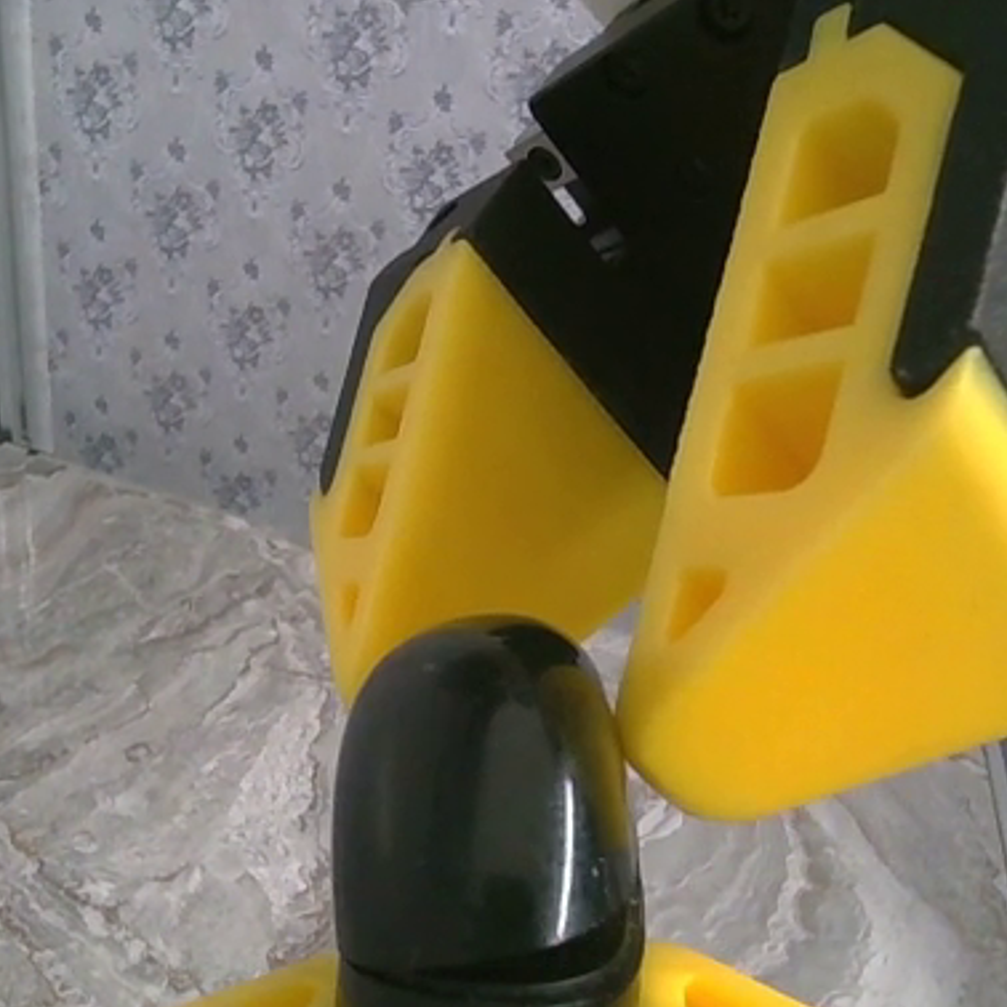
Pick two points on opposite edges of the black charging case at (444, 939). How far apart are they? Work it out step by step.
Actual span: about 2.0 cm
Endpoints: (336, 939), (646, 939)
Apparent span = 646 - 336 = 310 px
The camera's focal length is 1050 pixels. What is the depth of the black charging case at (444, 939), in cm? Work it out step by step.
Distance from the camera = focal length * actual span / apparent span = 1050 * 2.0 / 310 = 6.8 cm
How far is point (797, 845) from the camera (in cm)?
54.0
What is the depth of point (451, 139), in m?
0.632
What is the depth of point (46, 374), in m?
0.795
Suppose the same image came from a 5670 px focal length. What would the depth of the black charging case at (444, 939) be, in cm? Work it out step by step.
Distance from the camera = focal length * actual span / apparent span = 5670 * 2.0 / 310 = 36.6 cm
